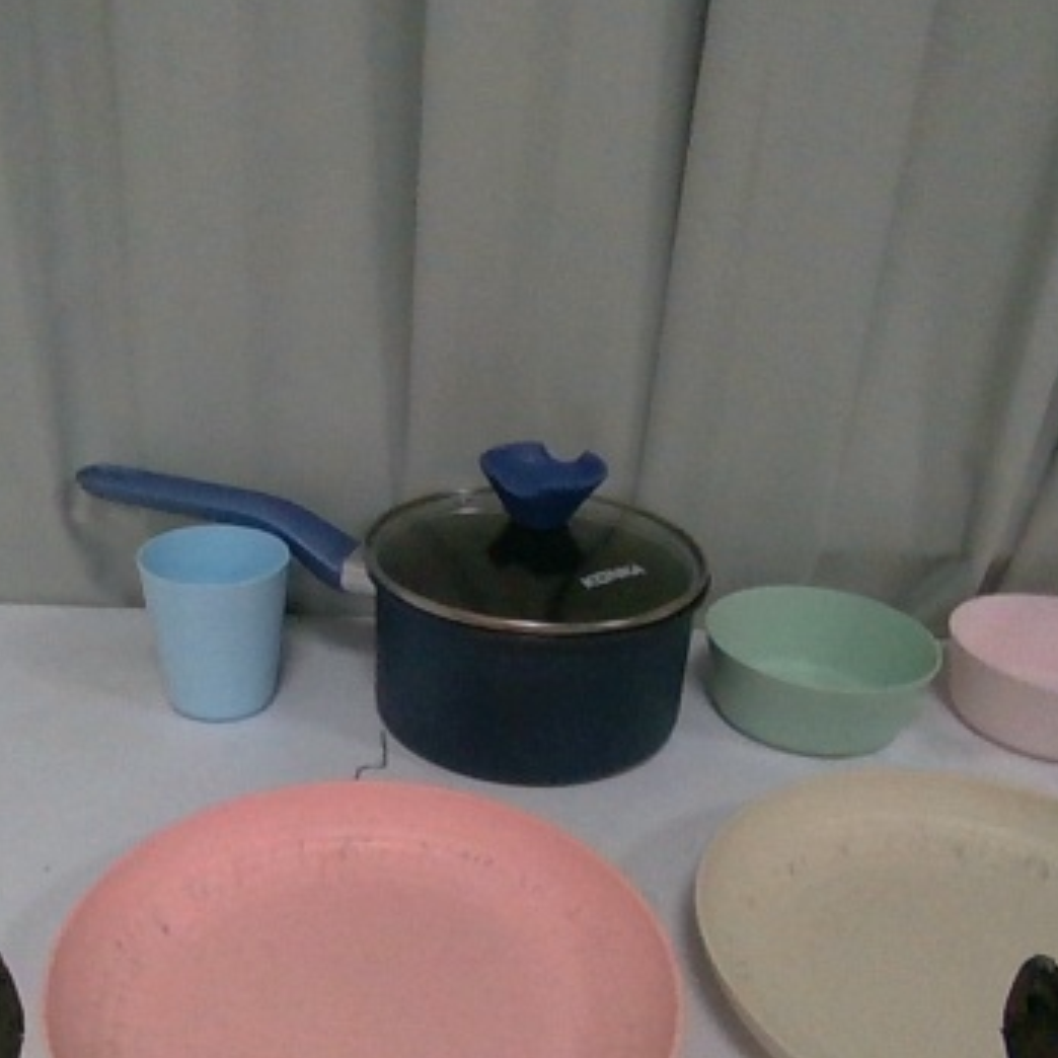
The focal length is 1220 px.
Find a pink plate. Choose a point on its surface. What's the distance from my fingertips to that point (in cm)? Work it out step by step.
Where the fingertips would meet: pixel (484, 966), depth ≈ 10.2 cm
Pink plate: pixel (363, 1007), depth ≈ 45.7 cm
Forward = object depth − fingertip depth = 45.7 − 10.2 = 35.5 cm
Right of the fingertips ≈ -1.4 cm
Down from the fingertips ≈ 9.0 cm
Total distance = √(forward² + right² + down²) = √(35.5² + (-1.4)² + 9.0²) = 36.6 cm
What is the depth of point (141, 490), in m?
0.666
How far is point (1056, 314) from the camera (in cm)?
59.6
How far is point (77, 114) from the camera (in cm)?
57.4
